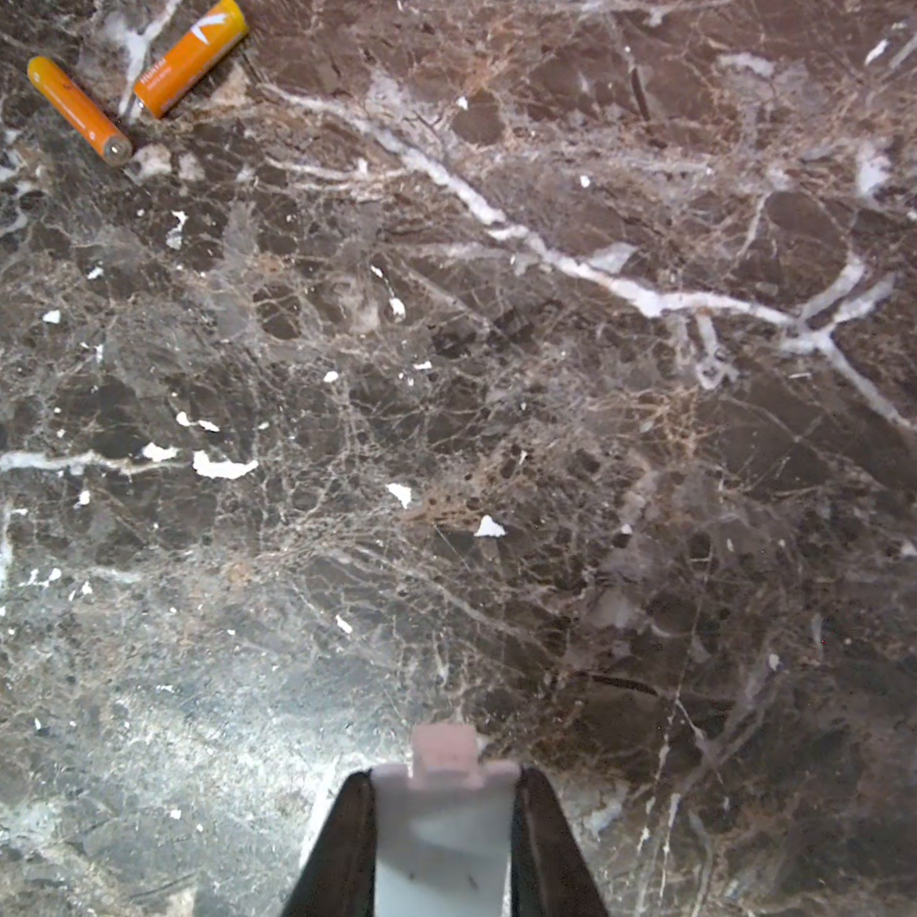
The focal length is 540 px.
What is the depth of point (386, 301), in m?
0.168
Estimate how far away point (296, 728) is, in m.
0.159
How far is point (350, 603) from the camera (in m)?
0.160
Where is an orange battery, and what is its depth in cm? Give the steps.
Pixel: (49, 81)
Edge pixels: (31, 59), (127, 160)
Span in pixels = √((127 - 31)² + (160 - 59)²) = 139 px
Actual span ≈ 4.5 cm
Distance from the camera = focal length · actual span / span in pixels = 540 · 4.5 / 139 = 17.5 cm
